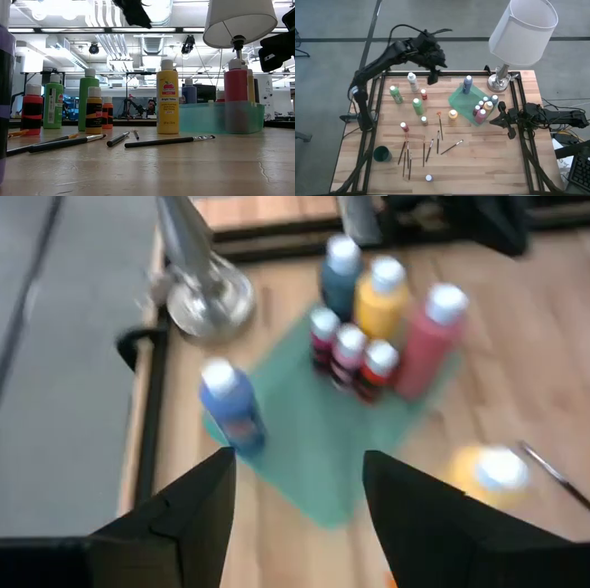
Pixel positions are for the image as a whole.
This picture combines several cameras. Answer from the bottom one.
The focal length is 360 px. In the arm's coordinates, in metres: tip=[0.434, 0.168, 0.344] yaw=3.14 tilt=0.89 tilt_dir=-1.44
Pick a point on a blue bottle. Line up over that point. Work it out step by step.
Blue bottle: at (232, 406)
Spot straight below the gripper: (329, 569)
Gap right in the picture ≈ -0.072 m
Gap up in the picture ≈ 0.123 m
Picture right, in the arm's axes = (cos(yaw), sin(yaw)) = (cos(3.14), sin(3.14)) = (-1.000, 0.002)
Picture up, in the arm's axes = (-sin(yaw), cos(yaw)) = (-0.002, -1.000)
Move = gap right × picture right + gap up × picture up = -0.072 × (-1.000, 0.002) + 0.123 × (-0.002, -1.000) = (0.072, -0.123) m
Goal = tip + move = (0.434, 0.168) + (0.072, -0.123) = (0.506, 0.045) m
Length of the move = √(0.072² + (-0.123)²) = 0.143 m
Lined up to begin with (within 0.02 m)? 0.143 ≥ 0.02, so no
